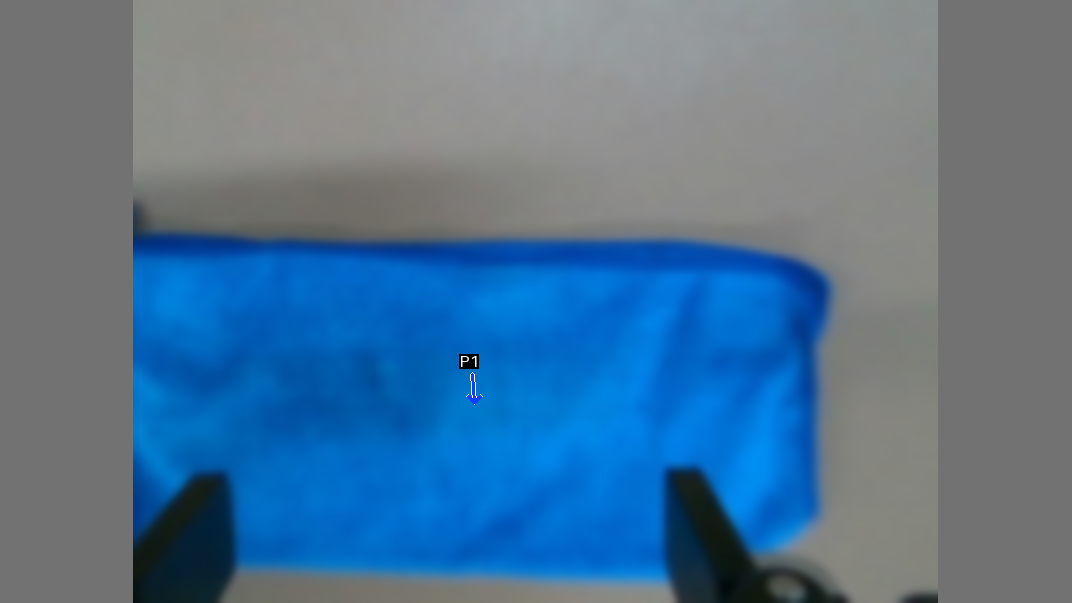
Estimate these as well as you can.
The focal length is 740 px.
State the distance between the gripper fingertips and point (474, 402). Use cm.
13.6
